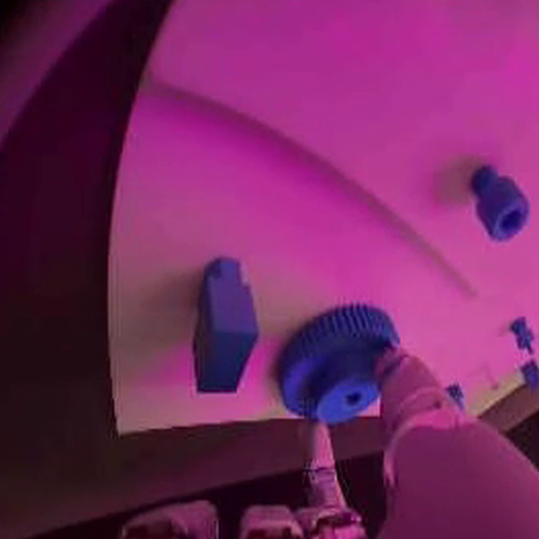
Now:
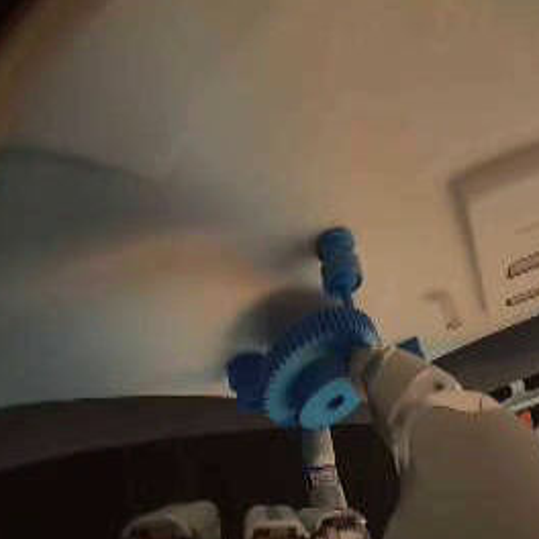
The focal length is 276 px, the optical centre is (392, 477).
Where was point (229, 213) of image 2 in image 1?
[489, 318]
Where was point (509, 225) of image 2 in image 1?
out of view
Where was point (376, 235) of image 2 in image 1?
[534, 316]
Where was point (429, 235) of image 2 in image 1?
out of view
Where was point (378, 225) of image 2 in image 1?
[536, 312]
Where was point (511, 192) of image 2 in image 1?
out of view
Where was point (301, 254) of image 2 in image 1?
[503, 330]
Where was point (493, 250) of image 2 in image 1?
out of view
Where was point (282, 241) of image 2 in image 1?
[500, 327]
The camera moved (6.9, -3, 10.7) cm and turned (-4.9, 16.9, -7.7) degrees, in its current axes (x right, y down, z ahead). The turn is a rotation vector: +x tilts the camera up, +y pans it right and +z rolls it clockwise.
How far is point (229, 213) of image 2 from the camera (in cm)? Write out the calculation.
Same point in image 1: (489, 318)
Lens distortion: too large to triangulate
Estimated depth ≈ 5.4 cm
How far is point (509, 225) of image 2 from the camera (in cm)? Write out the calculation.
Same point in image 1: out of view, so can't triangulate
Estimated depth ≈ 8.4 cm
